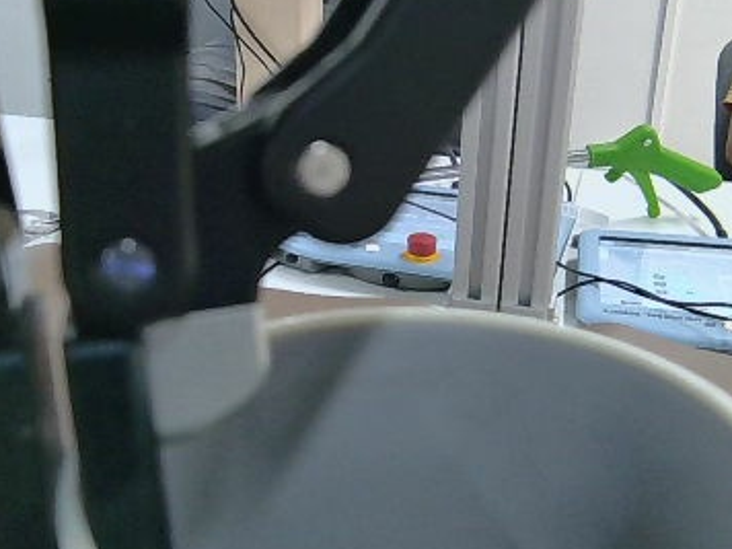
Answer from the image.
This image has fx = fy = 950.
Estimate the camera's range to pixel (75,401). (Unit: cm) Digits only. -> 9.3
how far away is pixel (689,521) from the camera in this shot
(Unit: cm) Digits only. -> 12.9
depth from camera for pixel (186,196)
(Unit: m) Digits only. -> 0.090
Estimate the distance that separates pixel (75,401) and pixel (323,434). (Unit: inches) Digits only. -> 2.5
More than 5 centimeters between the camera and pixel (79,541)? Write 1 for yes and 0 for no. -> 1
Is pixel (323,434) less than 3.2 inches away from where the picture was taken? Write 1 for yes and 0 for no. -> 0
